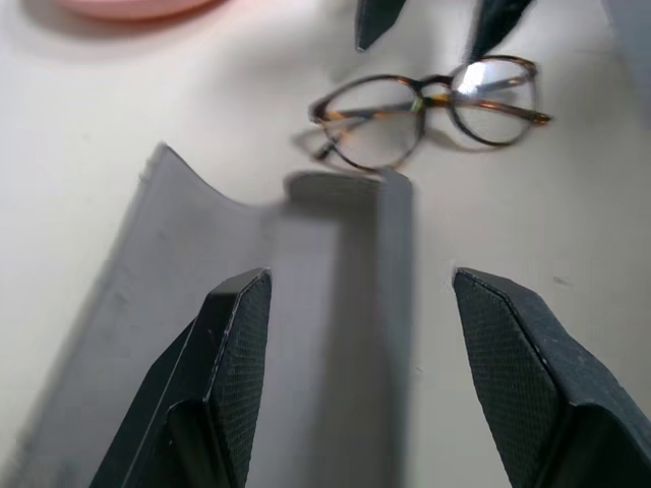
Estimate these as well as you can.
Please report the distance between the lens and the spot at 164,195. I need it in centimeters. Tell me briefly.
Estimated at 20.0 centimeters.
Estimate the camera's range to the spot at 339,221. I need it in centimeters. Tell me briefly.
18.6 centimeters or so.
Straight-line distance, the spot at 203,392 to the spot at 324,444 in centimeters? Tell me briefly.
Just about 8.3 centimeters.
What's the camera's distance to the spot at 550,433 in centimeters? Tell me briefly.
6.0 centimeters, roughly.
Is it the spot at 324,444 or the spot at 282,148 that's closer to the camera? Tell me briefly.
Should be the spot at 324,444.
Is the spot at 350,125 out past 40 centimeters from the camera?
No.
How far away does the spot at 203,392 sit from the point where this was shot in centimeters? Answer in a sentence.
The depth is 6.0 centimeters.
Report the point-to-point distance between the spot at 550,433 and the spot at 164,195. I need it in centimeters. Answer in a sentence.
I get 18.8 centimeters.
